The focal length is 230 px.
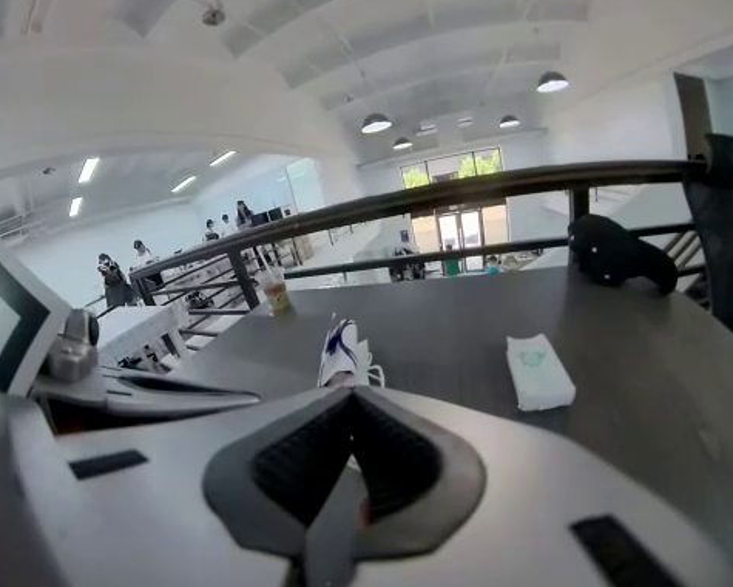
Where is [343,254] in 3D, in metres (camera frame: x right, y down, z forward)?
(-0.514, -0.871, 5.119)

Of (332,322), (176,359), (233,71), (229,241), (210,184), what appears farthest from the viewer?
(210,184)

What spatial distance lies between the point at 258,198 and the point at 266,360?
19.736 ft

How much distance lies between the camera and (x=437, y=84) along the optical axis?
4.167m

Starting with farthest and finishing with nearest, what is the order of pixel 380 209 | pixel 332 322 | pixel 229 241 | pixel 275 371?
1. pixel 229 241
2. pixel 380 209
3. pixel 332 322
4. pixel 275 371

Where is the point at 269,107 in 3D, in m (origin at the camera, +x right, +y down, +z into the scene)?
(-1.692, -3.246, 3.171)

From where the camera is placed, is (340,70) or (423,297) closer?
(423,297)

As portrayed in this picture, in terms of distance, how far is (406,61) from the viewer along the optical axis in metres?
3.341

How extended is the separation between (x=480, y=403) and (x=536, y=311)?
254 mm

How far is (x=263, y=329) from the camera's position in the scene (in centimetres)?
60.8

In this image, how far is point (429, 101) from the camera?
16.110 ft

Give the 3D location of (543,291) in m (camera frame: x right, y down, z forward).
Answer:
(0.402, 0.002, 0.464)

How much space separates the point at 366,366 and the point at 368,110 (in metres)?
6.816

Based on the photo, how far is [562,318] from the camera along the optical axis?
0.366 meters

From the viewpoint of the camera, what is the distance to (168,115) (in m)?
1.672

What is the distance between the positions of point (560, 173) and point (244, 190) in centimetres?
644.0

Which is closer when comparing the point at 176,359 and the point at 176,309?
the point at 176,309

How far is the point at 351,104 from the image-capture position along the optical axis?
184.53 inches

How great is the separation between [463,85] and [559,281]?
21.258ft

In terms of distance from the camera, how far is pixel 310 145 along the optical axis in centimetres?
450.5

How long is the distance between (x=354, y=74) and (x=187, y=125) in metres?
3.549

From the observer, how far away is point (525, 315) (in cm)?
40.9

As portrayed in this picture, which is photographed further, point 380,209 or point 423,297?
point 380,209
